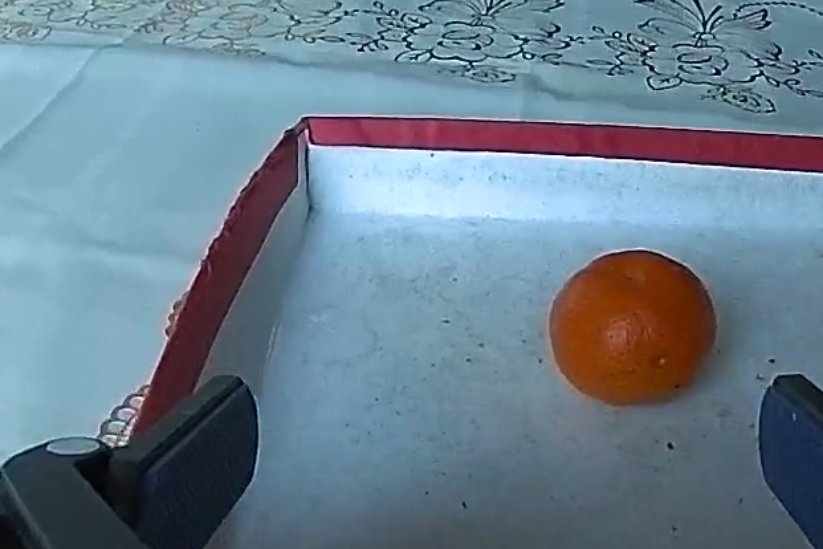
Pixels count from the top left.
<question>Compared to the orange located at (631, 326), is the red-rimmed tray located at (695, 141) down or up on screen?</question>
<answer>up</answer>
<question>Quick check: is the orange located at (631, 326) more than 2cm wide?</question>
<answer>yep</answer>
